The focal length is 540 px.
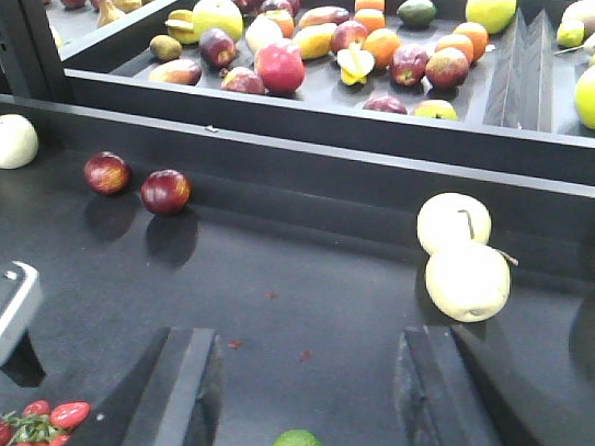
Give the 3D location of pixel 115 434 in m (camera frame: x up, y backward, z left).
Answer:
(-0.032, -0.084, 0.028)

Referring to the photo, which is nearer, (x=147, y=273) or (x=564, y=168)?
(x=147, y=273)

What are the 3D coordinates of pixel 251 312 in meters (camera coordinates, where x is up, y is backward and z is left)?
(-0.098, -0.592, 0.050)

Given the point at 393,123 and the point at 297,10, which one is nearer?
the point at 393,123

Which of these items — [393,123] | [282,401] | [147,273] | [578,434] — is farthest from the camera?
[393,123]

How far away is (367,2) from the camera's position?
51.53 inches

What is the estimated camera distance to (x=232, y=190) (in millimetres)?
789

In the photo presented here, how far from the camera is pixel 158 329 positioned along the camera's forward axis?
57.8 centimetres

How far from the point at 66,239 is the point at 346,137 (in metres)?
0.421

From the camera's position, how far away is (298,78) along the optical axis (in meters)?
1.000

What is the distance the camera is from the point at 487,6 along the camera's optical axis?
1206 mm

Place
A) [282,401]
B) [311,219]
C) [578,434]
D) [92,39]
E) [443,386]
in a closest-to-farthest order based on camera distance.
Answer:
[578,434] < [443,386] < [282,401] < [311,219] < [92,39]

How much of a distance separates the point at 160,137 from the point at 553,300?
1.885 ft

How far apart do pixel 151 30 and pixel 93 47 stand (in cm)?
19.4

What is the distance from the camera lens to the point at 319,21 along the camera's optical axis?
4.085 feet

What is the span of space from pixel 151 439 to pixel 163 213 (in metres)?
0.658

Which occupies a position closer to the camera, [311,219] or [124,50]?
[311,219]

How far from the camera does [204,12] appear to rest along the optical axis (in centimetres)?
116.1

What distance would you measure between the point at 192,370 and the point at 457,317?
0.493 meters

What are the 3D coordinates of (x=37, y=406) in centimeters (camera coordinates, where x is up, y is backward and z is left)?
(-15.9, -47.9, 22.5)

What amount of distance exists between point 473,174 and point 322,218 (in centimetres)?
20.2

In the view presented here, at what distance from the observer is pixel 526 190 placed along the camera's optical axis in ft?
2.130

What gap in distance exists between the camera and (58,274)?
2.149ft
